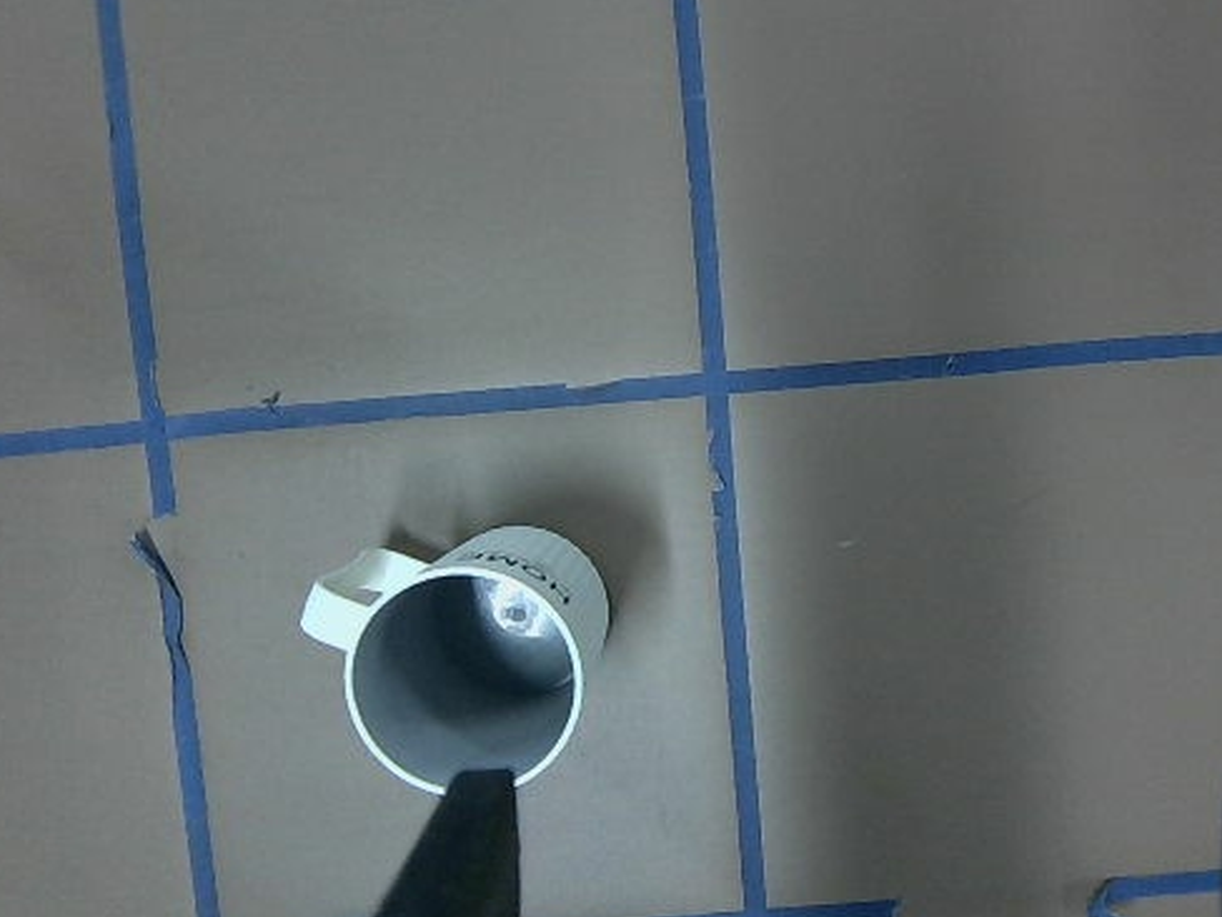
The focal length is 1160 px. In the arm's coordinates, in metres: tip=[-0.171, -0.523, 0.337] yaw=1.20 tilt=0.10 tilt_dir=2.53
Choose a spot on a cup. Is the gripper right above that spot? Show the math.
Cup: at (464, 657)
Spot straight below the gripper: (790, 504)
Error right in the image ≈ -0.141 m
Error up in the image ≈ -0.061 m
Image right, in the arm's axes = (cos(yaw), sin(yaw)) = (cos(1.20), sin(1.20)) = (0.362, 0.932)
Image up, in the arm's axes = (-sin(yaw), cos(yaw)) = (-0.932, 0.362)
Move = error right · image right + error up · image up = -0.141 · (0.362, 0.932) + (-0.061) · (-0.932, 0.362) = (0.006, -0.153) m
New position = tip + move = (-0.171, -0.523) + (0.006, -0.153) = (-0.165, -0.676) m
Distance to move = √(0.006² + (-0.153)²) = 0.153 m
Lined up (within 0.02 m)? 0.153 ≥ 0.02, so no
